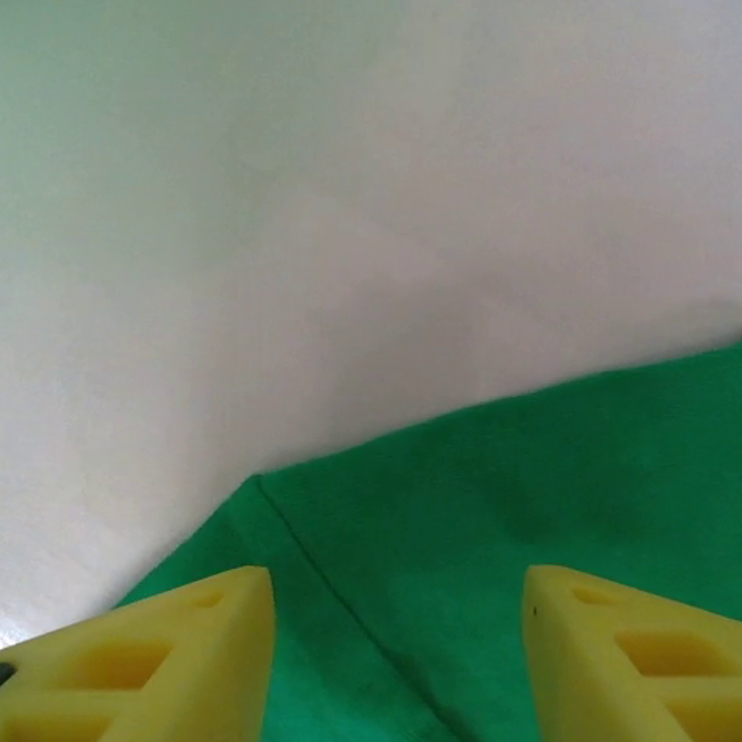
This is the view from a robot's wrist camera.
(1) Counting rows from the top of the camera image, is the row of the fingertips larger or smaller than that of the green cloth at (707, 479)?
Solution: larger
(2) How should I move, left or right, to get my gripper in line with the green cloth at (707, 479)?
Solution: right
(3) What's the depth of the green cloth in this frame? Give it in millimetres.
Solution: 103 millimetres
